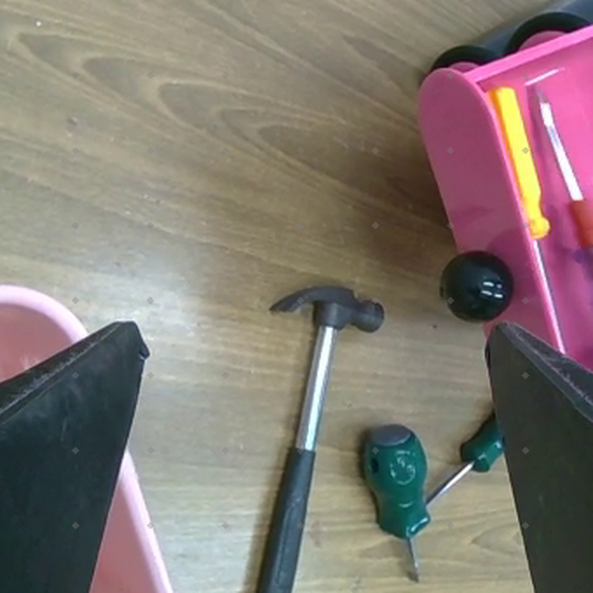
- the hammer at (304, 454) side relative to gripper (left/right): left
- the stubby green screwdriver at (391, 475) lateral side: right
